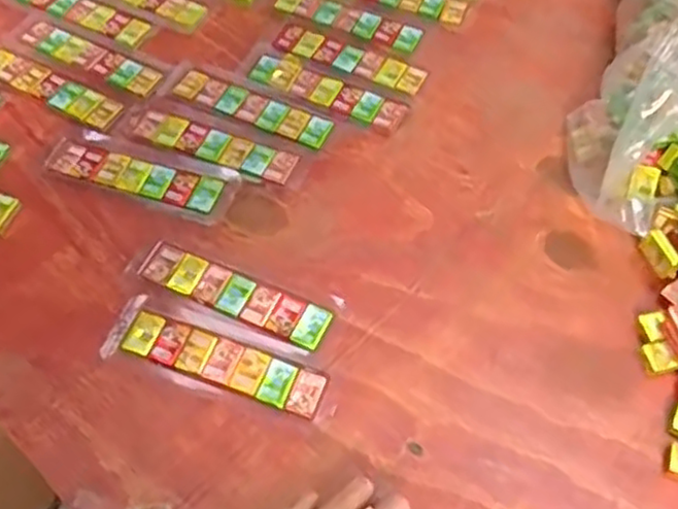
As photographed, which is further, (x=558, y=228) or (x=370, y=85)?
(x=370, y=85)

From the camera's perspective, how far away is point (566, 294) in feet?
1.432

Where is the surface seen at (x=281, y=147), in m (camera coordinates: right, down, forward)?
(-0.039, -0.073, 0.486)

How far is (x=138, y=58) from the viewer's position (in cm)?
53.3

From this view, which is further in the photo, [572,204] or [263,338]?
[572,204]

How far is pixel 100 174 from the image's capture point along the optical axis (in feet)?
1.553

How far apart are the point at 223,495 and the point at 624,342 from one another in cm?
24.6

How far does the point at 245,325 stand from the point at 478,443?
149 mm

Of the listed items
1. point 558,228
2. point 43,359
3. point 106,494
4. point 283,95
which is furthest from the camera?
point 283,95

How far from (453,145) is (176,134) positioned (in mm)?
194

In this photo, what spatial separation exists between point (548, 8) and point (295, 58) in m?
0.208

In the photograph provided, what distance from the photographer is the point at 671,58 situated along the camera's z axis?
422 mm

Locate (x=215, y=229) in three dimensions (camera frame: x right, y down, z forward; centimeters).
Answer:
(-7.9, -1.6, 45.5)

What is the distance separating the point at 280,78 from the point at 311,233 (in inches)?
5.31

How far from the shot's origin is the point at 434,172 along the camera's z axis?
484 mm

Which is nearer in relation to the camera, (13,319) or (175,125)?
(13,319)

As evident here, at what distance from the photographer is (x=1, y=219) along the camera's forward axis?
1.511 ft

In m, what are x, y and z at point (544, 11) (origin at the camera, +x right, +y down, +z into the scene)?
(0.163, -0.193, 0.562)

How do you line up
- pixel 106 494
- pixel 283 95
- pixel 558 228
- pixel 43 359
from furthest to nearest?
pixel 283 95
pixel 558 228
pixel 43 359
pixel 106 494

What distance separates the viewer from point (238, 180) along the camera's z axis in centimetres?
47.2

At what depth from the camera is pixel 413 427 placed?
1.286 ft

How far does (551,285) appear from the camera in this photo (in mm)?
440

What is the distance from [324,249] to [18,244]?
0.198 meters
